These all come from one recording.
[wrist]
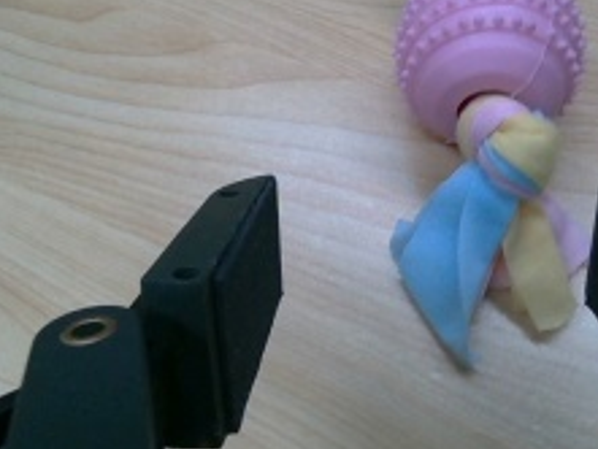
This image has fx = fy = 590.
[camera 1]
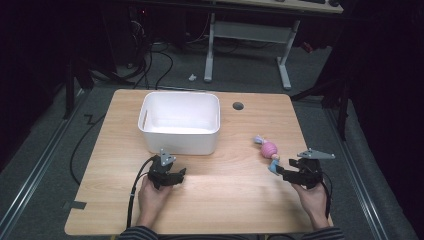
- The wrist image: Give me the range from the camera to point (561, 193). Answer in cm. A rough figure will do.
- 18 cm
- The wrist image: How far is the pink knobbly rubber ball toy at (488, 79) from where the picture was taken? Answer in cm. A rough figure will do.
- 15 cm
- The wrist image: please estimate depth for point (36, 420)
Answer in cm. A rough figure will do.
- 6 cm
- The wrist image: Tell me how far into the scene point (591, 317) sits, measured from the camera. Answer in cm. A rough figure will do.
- 16 cm
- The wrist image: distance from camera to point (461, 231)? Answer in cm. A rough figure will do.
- 15 cm
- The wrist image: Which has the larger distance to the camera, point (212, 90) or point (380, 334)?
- Point (212, 90)
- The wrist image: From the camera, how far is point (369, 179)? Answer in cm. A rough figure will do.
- 19 cm
